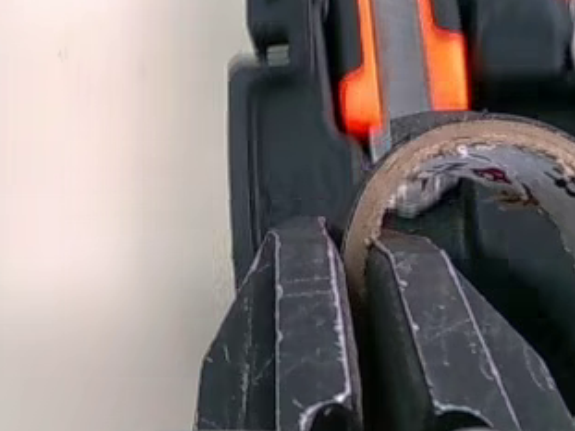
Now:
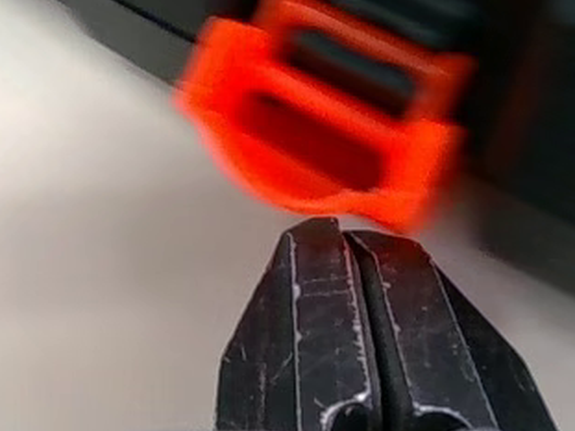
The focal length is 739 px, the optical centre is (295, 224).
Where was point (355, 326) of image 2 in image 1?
on the gripper
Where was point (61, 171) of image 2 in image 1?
[221, 285]
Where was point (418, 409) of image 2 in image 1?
on the gripper
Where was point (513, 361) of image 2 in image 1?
on the gripper
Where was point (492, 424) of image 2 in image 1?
on the gripper
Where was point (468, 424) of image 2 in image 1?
on the gripper
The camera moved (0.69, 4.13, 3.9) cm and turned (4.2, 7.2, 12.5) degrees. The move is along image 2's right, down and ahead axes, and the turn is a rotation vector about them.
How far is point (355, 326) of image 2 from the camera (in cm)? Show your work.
In image 1: it moves with the camera, so can't triangulate
Depth: about 7.2 cm
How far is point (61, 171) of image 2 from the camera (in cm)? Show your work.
In image 1: (221, 285)
Lens distortion: small
Without the rotation = (221, 285) rotated by (-4.2, -7.2, -12.5) degrees = (147, 367)
Disparity in y = 367 - 171 = 196 px
Pixels from centre = 367 - 224 = 143 px
Depth = (focal length * move down - pixels from centre * move ahead) / disparity = (739 * 4.13 - 143 * 3.9) / 196 = (3052.07 - 557.7) / 196 = 2494.37 / 196 = 12.7 cm
